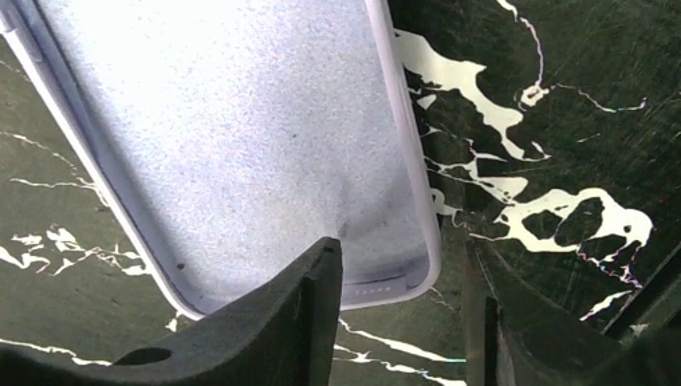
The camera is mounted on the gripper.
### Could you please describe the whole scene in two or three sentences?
A shallow, pale lavender-white object with a raised rim and rounded corners, which looks like a phone case, lies on a dark surface with white marble-like veins. Two dark gripper fingers reach in from the bottom of the view, and one of them overlaps the object's lower edge.

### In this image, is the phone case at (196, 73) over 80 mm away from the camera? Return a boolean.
true

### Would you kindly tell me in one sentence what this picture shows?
The picture shows a pale, shallow, rimmed object resembling a phone case on a black marble-patterned surface, with dark gripper fingers in front of it.

